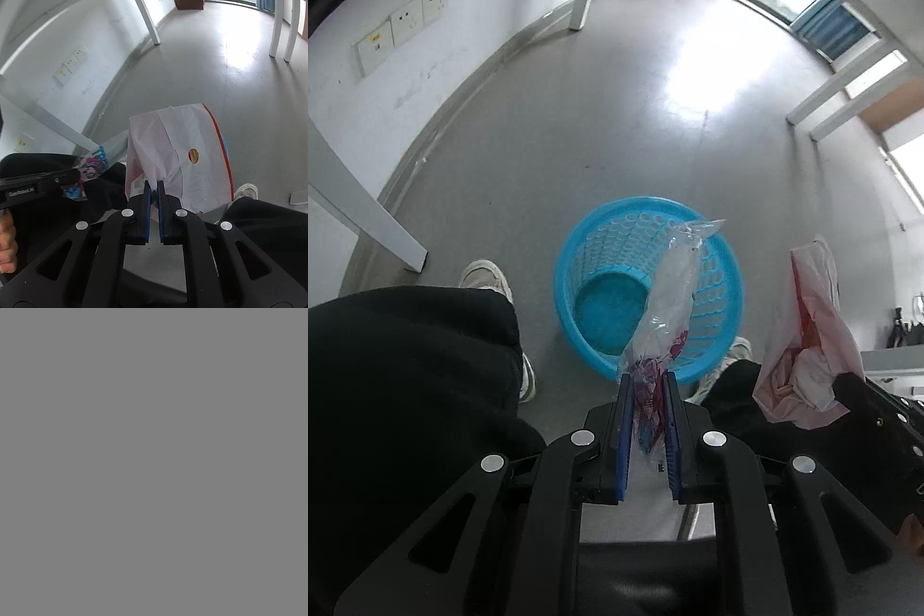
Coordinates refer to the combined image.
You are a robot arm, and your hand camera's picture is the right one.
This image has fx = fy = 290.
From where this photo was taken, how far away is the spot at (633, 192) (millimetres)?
Roughly 672 millimetres

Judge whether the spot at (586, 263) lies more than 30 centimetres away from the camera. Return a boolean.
True

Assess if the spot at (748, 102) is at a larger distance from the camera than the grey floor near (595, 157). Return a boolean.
True

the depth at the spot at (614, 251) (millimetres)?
Roughly 523 millimetres

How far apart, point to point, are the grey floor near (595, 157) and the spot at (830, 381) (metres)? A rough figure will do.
Roughly 0.70 metres

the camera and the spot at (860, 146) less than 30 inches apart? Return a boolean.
False

